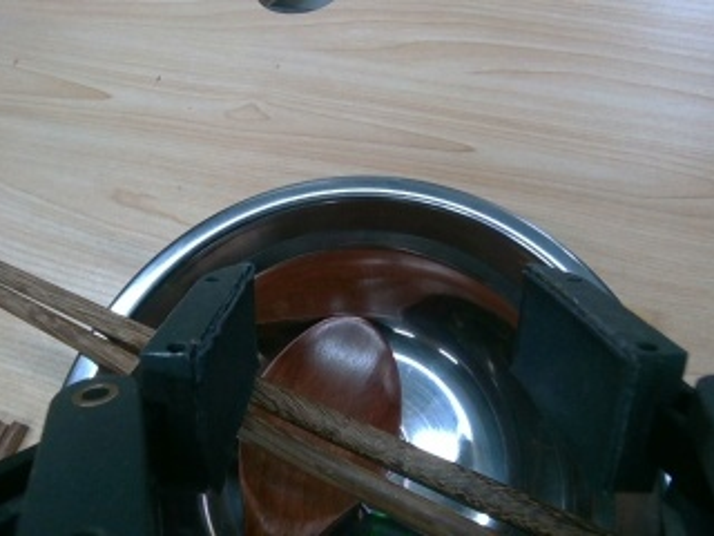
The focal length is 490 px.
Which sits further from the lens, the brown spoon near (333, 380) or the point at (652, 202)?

point at (652, 202)

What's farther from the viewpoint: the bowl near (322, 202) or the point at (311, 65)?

point at (311, 65)

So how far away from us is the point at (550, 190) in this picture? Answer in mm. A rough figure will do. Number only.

190

